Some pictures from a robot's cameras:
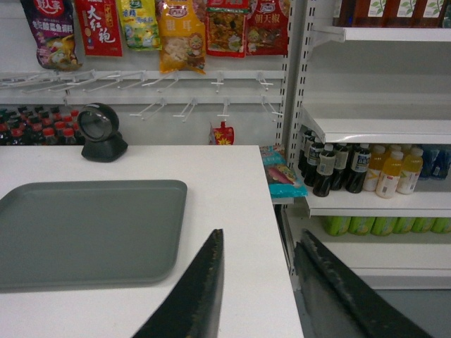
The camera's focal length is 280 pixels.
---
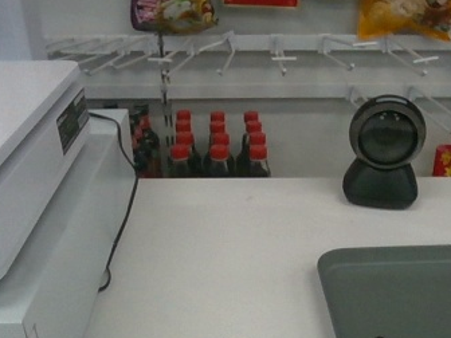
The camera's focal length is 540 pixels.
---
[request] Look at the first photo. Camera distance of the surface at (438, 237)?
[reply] 1.270 m
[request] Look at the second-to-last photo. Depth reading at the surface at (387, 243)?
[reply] 1.233 m
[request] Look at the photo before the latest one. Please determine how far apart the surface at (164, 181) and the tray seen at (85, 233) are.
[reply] 0.176 m
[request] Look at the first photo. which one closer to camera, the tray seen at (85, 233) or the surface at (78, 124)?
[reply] the tray seen at (85, 233)
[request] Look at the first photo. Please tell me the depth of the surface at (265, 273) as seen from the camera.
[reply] 0.407 m
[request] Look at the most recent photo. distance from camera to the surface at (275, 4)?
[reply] 1.067 m
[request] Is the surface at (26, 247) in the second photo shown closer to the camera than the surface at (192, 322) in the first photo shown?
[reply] no
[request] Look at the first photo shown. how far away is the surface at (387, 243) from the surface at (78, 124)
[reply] 1.265 m
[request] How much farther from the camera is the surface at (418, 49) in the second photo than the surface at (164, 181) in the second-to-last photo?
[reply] 0.534 m
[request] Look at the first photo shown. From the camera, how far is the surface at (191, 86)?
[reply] 1.122 m
